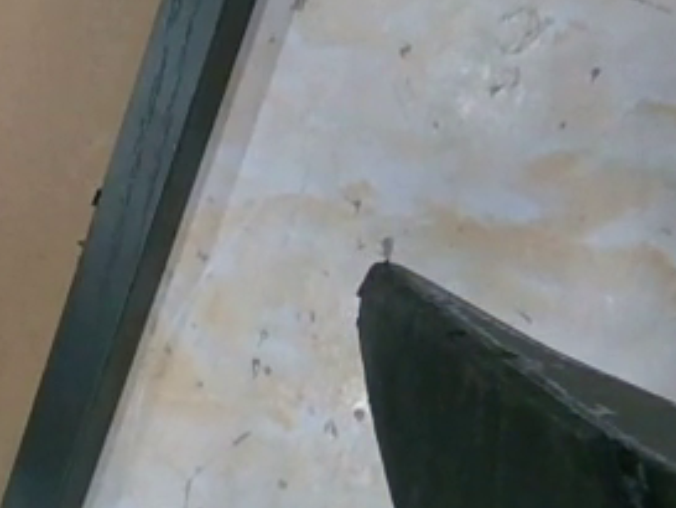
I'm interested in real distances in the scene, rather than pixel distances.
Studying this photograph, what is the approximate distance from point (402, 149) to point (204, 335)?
6.4 cm

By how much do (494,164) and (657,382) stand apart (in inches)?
1.94

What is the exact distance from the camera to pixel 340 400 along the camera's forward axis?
24.4 cm

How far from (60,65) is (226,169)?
0.165ft

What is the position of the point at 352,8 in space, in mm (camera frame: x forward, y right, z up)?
(228, 3, 51)

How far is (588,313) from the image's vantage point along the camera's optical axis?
0.224 m

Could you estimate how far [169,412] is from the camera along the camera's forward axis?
0.851 ft

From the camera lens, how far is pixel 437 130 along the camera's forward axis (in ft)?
0.743

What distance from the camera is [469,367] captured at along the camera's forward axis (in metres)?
0.119

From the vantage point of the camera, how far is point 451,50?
223mm

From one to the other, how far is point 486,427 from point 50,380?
169mm

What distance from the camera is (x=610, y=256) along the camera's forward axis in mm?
220

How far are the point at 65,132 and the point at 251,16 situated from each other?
56 mm

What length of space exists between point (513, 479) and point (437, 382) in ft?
0.065

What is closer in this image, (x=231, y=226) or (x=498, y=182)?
(x=498, y=182)

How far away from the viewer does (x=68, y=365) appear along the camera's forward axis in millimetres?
258

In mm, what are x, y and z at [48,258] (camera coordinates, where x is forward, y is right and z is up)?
(263, -72, -2)

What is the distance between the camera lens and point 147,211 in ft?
0.802

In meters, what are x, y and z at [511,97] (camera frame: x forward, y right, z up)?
(0.221, 0.032, 0.031)
